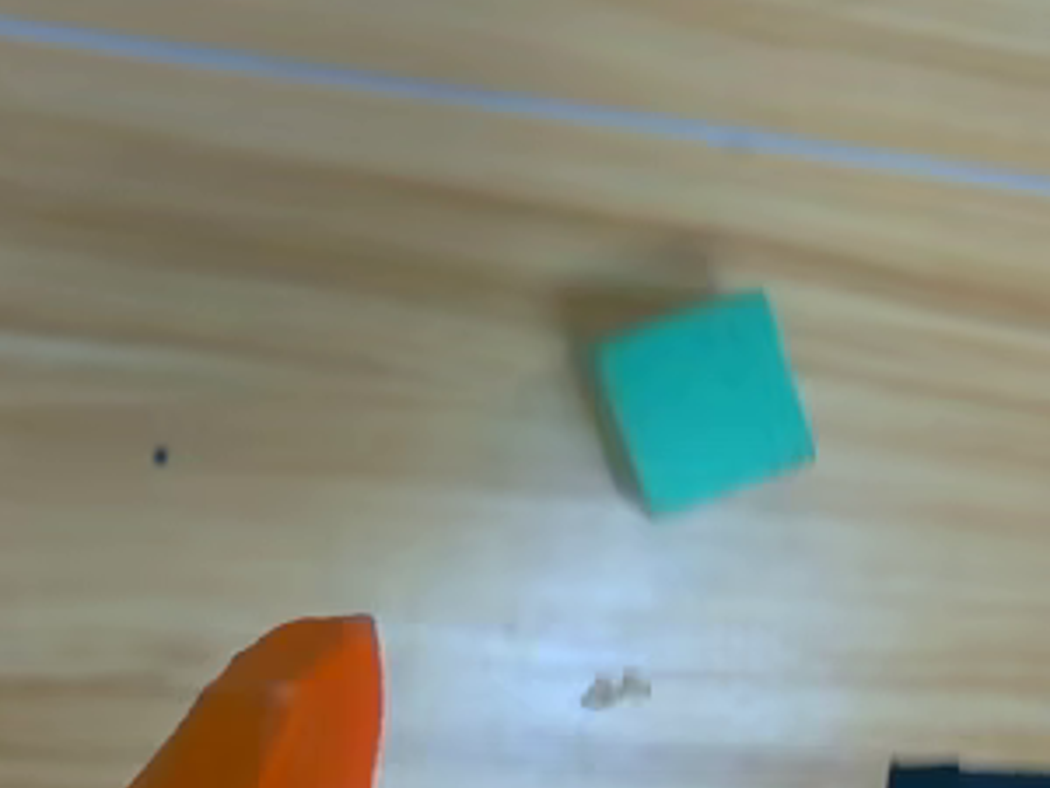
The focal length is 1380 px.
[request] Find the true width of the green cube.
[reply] 4.2 centimetres
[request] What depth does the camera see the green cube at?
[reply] 29.9 centimetres
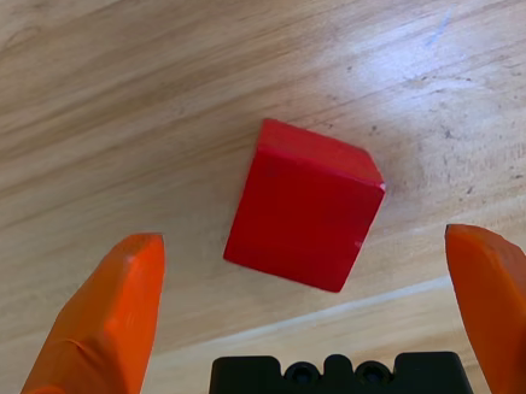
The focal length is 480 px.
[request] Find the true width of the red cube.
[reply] 3.9 centimetres
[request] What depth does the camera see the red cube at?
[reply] 13.9 centimetres
